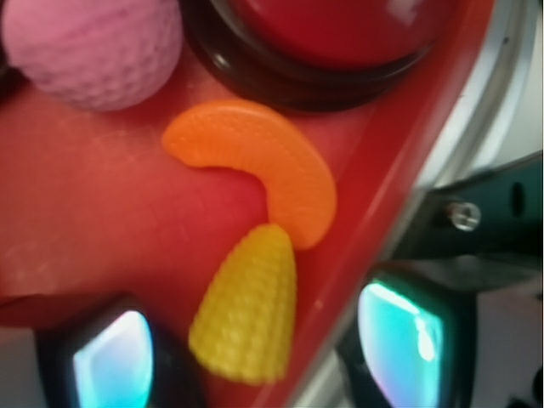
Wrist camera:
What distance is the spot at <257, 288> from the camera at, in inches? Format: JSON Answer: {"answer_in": 3.2}
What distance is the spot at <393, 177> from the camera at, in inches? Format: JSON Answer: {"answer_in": 3.6}
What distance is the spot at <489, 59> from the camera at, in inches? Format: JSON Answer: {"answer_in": 3.7}
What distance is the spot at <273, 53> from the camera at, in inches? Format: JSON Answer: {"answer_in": 2.7}
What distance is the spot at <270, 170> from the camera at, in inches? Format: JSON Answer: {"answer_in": 3.4}
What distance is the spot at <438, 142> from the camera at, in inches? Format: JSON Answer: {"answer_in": 3.7}
